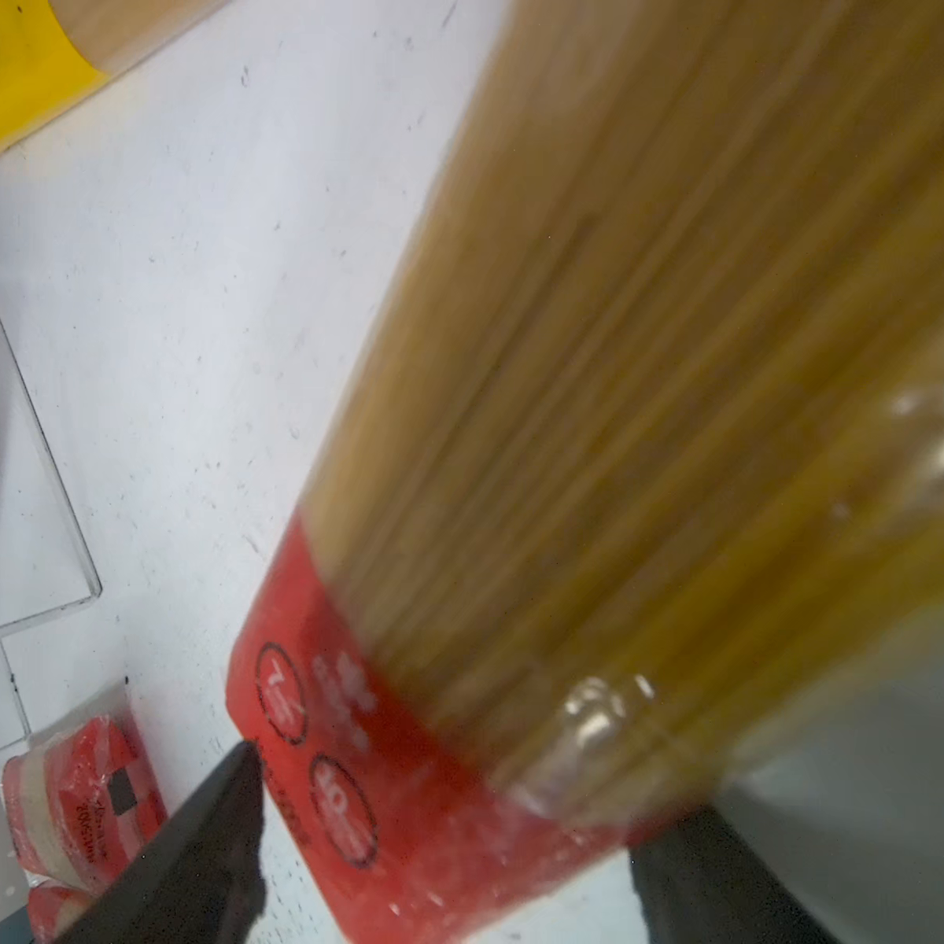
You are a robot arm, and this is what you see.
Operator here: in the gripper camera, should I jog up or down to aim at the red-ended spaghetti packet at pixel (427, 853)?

down

